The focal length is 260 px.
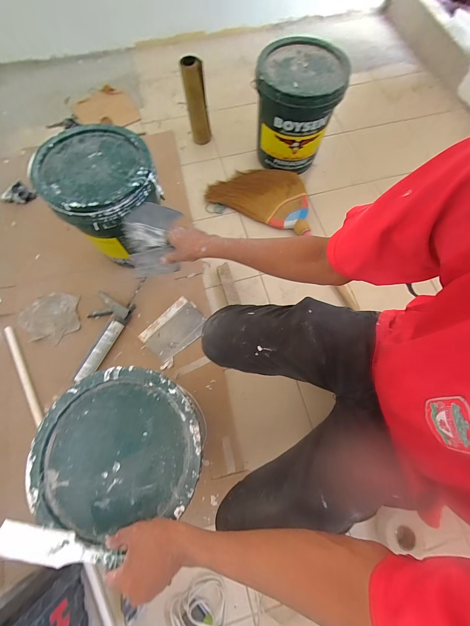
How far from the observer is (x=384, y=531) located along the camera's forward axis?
70.0 cm

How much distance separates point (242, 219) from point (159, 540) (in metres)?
1.01

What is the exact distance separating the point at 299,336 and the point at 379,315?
0.648 ft

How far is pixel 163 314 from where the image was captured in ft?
2.90

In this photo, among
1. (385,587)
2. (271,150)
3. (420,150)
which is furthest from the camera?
(420,150)

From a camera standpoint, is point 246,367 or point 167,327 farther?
point 167,327

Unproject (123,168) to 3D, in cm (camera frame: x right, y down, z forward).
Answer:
(-31.1, -40.4, 71.3)

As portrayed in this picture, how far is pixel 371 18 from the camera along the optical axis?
1.48 m

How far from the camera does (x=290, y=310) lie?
52.7 cm

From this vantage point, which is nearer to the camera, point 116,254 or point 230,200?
point 116,254

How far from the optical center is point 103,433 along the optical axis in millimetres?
482

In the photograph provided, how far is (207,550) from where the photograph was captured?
358 mm

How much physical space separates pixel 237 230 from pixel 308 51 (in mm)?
659

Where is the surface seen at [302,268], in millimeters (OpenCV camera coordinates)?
(122, -81, 460)

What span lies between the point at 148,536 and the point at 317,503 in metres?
0.27

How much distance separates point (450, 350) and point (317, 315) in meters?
0.28

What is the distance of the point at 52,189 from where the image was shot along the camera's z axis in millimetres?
661

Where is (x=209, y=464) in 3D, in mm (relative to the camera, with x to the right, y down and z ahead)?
(-75, 449, 759)

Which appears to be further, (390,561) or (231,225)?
(231,225)

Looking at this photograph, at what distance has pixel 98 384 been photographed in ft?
1.64

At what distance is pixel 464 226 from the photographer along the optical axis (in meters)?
0.22

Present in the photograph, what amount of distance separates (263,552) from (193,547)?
10.0 centimetres

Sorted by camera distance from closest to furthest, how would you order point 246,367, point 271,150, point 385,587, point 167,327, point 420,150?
point 385,587
point 246,367
point 167,327
point 271,150
point 420,150
